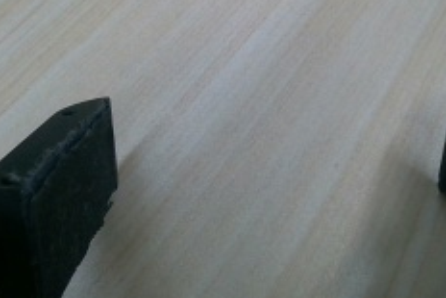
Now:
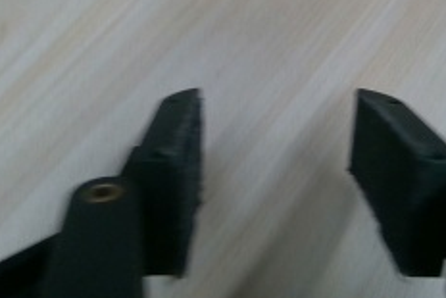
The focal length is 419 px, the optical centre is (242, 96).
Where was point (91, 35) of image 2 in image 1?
out of view
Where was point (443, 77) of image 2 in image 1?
[401, 10]
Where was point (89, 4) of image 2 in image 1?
out of view
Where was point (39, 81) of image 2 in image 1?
out of view
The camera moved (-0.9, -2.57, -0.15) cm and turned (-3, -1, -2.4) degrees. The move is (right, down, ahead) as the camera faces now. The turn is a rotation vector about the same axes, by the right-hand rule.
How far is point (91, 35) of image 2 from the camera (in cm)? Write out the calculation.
In image 1: out of view, so can't triangulate
Depth by eye ≈ 13.5 cm
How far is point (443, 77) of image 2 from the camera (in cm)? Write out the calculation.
In image 1: (401, 10)
Lens distortion: small
Corrected for the turn = (401, 10) rotated by (3, 1, 2.4) degrees = (415, -7)
Shift in y = -7 − 77 = -84 px
Pixels from centre = -7 − 96 = -103 px
Depth = (focal length × move down − pixels from centre × move ahead) ÷ shift = (419 × (-2.57) − (-103) × (-0.15)) ÷ (-84) = (-1076.83 − 15.45) ÷ (-84) = -1092.28 ÷ (-84) = 13.0 cm
